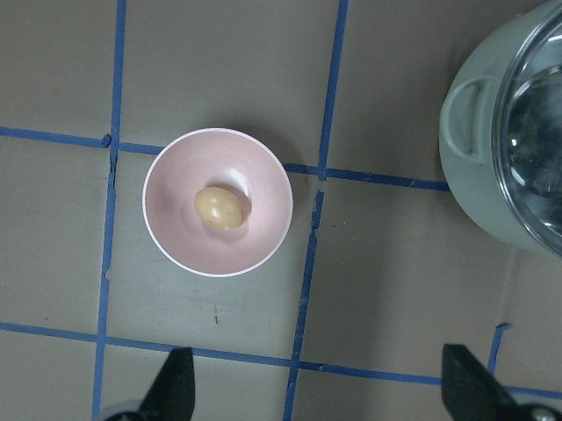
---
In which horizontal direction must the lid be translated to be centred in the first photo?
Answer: Left.
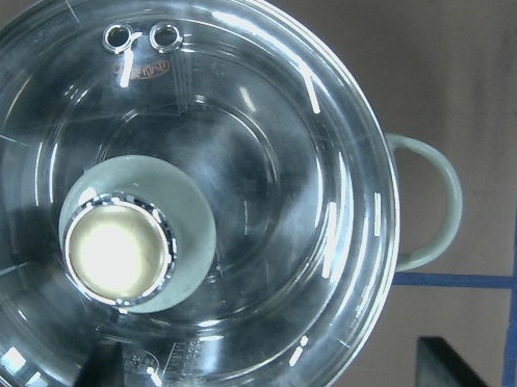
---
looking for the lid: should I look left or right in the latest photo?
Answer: Left.
